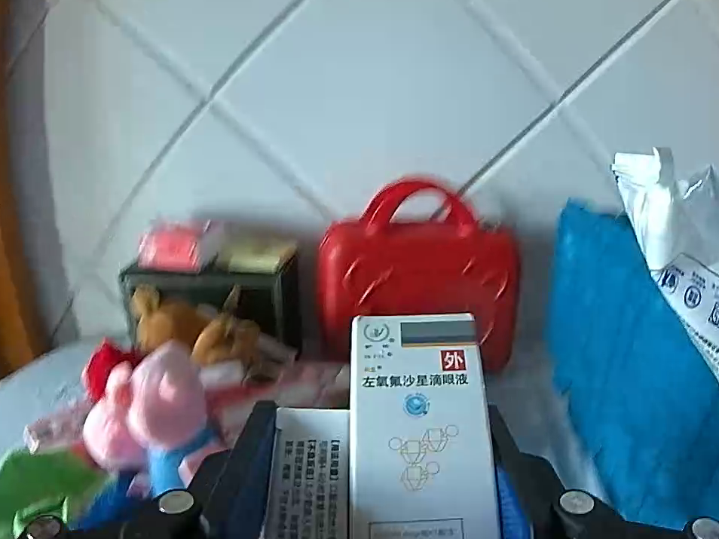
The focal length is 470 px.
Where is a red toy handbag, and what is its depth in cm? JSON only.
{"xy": [419, 276], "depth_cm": 62.7}
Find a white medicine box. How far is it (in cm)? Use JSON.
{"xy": [419, 434], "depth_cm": 10.2}
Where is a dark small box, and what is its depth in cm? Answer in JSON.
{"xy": [215, 283], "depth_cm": 63.8}
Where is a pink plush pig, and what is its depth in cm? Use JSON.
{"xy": [155, 411], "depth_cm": 38.4}
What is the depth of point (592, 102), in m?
0.67
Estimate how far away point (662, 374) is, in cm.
31.4
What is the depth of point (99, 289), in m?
0.81
